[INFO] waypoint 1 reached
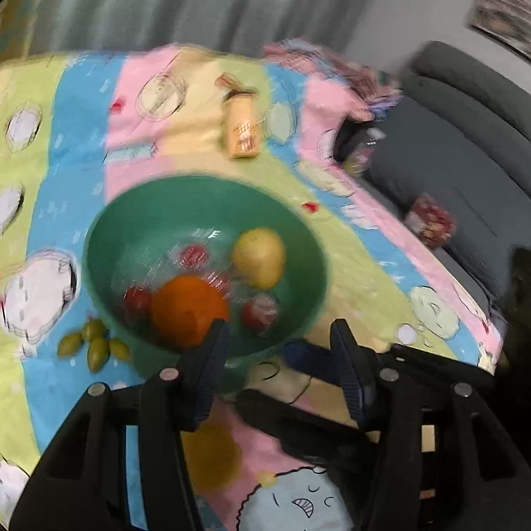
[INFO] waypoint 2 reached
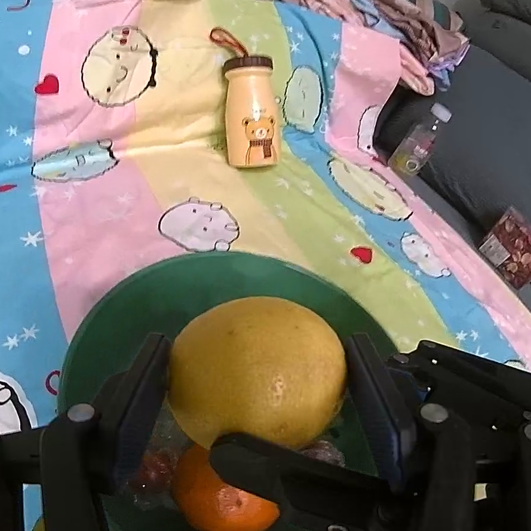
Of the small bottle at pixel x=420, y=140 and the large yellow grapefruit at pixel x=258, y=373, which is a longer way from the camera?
the small bottle
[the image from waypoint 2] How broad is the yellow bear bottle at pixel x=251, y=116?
0.063m
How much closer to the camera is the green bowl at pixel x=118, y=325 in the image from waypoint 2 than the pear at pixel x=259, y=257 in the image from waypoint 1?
0.044m
